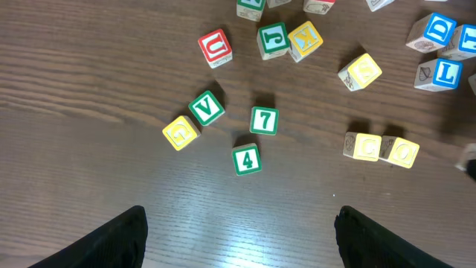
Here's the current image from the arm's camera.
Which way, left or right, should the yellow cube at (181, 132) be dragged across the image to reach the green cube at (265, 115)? right
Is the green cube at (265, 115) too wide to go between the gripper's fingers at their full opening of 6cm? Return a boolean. false
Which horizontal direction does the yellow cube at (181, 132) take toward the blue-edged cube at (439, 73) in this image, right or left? right
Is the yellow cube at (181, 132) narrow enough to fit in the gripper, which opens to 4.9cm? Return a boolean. true
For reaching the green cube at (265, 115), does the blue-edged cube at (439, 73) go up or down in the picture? down
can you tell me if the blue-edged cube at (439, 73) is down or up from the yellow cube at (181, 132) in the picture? up
